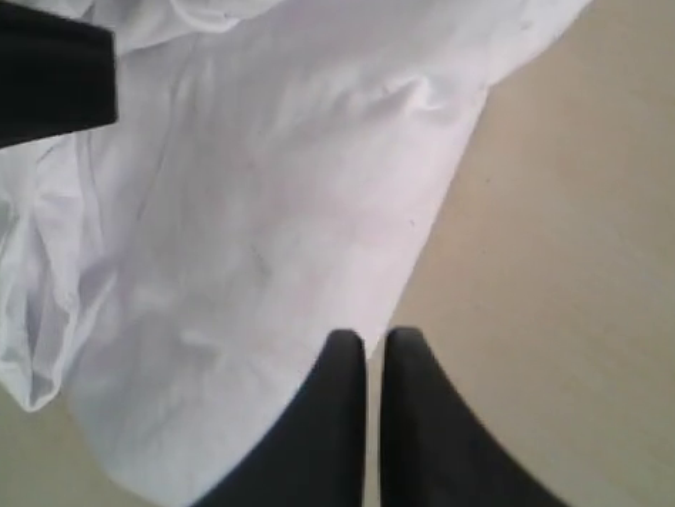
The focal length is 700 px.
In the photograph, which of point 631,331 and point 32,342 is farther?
point 32,342

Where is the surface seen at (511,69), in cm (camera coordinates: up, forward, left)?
(6.8, 25.1, -6.4)

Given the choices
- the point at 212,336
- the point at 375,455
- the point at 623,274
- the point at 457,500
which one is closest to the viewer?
the point at 457,500

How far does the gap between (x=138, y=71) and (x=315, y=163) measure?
0.107m

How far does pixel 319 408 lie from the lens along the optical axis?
91mm

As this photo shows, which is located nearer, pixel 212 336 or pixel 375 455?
pixel 375 455

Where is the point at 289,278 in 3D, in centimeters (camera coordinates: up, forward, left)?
(-1.1, 30.6, 2.0)

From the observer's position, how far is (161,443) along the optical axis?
346mm

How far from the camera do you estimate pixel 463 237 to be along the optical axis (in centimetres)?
26.6

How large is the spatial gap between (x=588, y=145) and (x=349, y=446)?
0.190 m

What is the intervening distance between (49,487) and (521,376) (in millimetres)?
261

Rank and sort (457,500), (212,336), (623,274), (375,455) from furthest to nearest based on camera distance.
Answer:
(212,336) > (623,274) > (375,455) > (457,500)

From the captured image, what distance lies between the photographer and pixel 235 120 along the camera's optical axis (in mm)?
312

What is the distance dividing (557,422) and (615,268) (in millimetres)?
59

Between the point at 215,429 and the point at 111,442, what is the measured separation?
6.5cm

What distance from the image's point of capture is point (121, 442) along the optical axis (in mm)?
358

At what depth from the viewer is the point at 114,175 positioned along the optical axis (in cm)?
35.3

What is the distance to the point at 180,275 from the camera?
1.102 feet

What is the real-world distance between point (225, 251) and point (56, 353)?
0.397ft

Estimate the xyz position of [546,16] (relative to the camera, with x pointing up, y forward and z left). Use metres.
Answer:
(0.084, 0.241, -0.074)

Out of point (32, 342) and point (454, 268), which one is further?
point (32, 342)

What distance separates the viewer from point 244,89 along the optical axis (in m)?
0.305

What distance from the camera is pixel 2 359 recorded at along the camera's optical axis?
1.295 ft
